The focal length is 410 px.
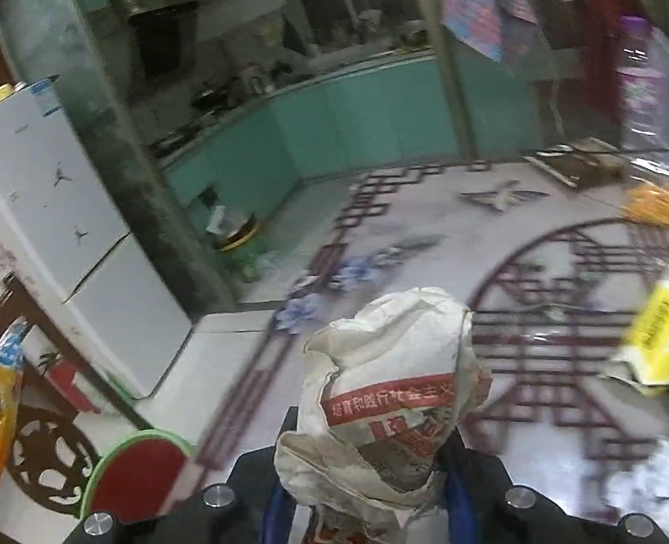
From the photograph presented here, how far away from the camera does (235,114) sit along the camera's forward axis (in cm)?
242.4

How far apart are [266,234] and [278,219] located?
0.190 m

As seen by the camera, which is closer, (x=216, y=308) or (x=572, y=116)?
(x=572, y=116)

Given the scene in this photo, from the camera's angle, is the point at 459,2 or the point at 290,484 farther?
the point at 459,2

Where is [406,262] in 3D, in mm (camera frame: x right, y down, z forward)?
(89, -13, 505)

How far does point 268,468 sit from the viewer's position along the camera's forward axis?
84 mm

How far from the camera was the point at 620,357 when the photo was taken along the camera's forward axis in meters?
0.254

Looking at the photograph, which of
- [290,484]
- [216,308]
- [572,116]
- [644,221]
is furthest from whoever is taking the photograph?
[216,308]

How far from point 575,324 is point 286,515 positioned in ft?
1.145

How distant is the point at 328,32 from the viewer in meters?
2.818

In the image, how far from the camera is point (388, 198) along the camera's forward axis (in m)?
0.670

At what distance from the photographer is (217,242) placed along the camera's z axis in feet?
6.726

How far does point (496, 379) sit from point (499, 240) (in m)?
0.216

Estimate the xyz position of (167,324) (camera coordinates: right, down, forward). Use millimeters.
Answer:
(-823, 236, 1875)

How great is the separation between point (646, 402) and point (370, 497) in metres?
0.295

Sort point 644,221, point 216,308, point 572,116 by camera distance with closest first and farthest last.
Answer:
point 644,221, point 572,116, point 216,308

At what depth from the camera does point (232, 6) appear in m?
2.806

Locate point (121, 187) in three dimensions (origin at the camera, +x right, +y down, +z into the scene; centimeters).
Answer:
(-100.3, -42.0, 171.4)

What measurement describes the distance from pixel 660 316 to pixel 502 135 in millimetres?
1002

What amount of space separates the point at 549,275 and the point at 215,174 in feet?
7.006

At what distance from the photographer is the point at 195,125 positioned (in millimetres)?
2159

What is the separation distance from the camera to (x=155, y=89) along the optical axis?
237.3 cm

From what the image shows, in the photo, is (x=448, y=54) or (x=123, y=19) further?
(x=123, y=19)
